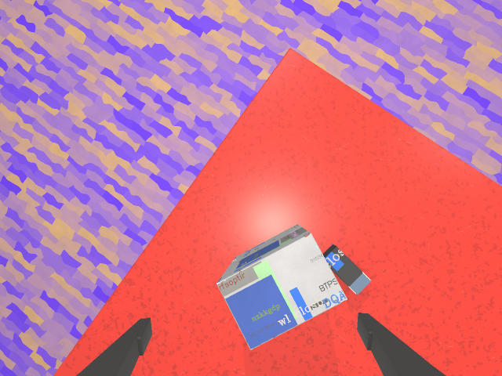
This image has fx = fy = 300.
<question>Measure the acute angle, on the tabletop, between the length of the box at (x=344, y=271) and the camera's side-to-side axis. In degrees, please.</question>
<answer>45°</answer>
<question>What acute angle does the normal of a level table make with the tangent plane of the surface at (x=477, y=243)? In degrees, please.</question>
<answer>90°</answer>
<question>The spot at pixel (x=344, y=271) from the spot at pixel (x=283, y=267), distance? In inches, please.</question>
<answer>5.6 in</answer>
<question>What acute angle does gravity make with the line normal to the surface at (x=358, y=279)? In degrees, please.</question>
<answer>0°</answer>
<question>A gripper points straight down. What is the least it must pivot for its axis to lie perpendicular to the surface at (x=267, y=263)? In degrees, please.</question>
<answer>0°</answer>
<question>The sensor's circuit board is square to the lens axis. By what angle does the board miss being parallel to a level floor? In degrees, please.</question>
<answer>5°</answer>
